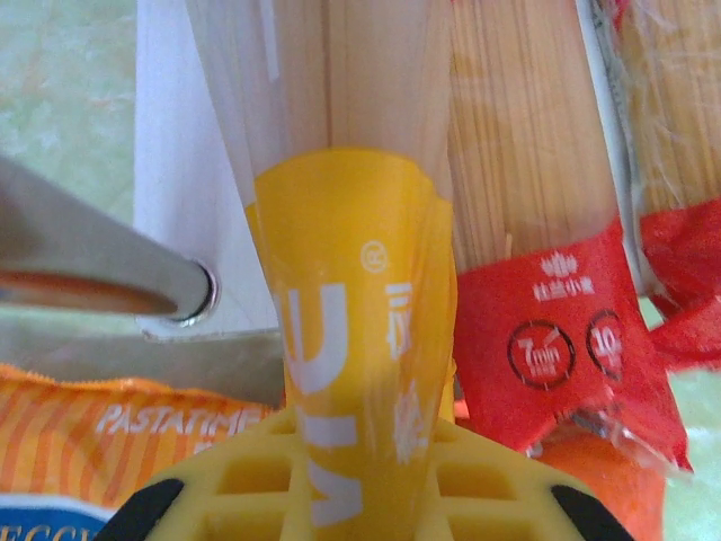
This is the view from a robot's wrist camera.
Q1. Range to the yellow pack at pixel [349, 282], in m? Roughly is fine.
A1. about 0.05 m

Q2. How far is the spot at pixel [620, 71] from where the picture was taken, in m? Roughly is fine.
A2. about 0.19 m

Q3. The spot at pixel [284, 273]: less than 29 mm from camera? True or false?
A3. false

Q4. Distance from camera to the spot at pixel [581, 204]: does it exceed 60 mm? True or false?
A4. true

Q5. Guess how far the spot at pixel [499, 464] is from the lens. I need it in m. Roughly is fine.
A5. about 0.07 m

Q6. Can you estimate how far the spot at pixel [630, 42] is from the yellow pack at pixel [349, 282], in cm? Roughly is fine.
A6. about 20 cm

